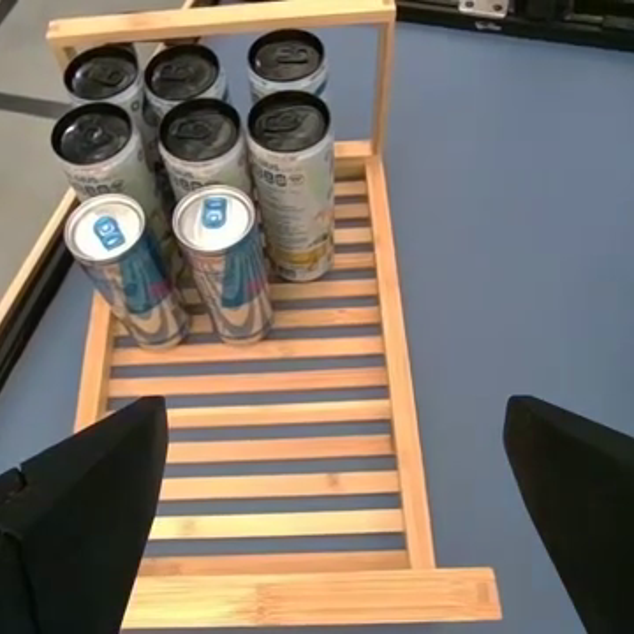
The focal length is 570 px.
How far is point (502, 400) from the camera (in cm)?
43.1
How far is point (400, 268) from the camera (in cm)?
49.1
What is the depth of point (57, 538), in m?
0.07
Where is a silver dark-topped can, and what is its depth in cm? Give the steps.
Pixel: (201, 131)
Edge pixels: (163, 155), (243, 143)
Apparent span = √((243 - 163)² + (155 - 143)²) = 81 px
Actual span ≈ 5.2 cm
Depth = focal length · actual span / apparent span = 570 · 5.2 / 81 = 36.6 cm
